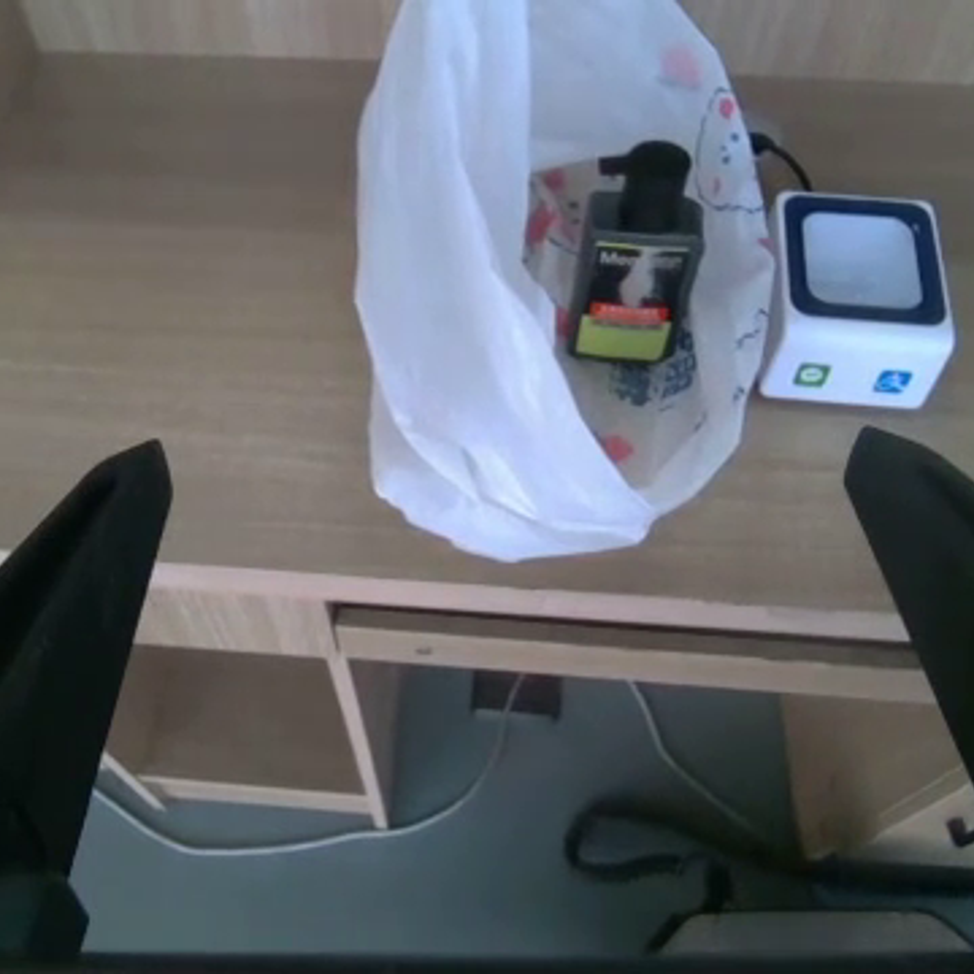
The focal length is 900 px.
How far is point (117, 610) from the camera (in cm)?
11.1
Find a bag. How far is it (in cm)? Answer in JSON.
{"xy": [539, 447], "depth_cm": 37.1}
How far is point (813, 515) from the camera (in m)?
0.49
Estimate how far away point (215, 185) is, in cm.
64.3
